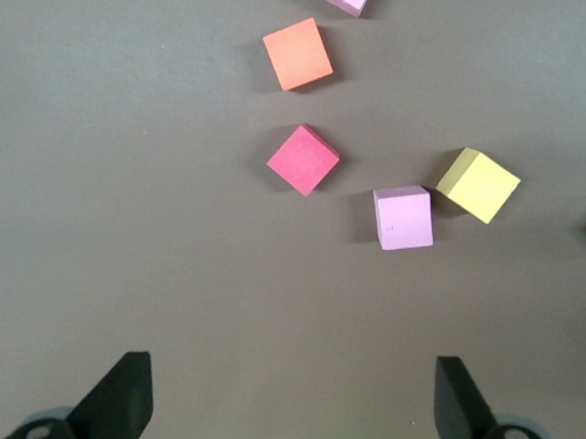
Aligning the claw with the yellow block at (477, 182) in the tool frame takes 18.5 cm right and 4.7 cm up.
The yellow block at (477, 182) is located 44.0 cm from the end effector's fingertips.
